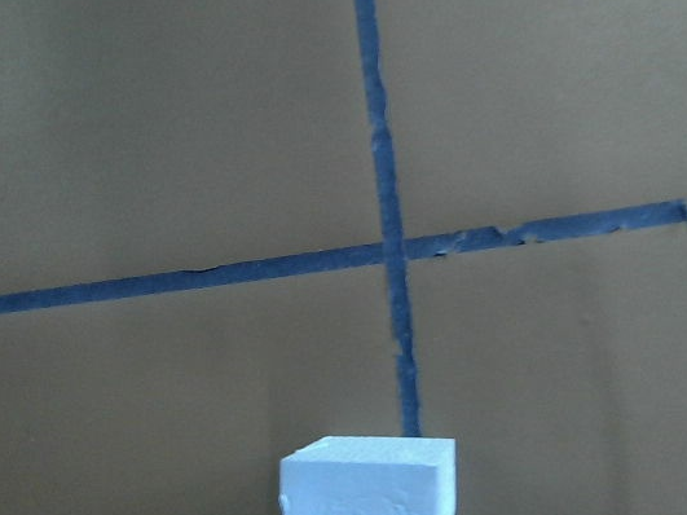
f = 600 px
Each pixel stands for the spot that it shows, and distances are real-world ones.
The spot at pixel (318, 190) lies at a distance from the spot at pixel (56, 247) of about 14.4cm.
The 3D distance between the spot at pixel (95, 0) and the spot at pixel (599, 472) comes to 34.3cm.
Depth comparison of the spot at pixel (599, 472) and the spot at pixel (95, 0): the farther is the spot at pixel (95, 0).
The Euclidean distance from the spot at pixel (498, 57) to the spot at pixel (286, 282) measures 14.4cm.
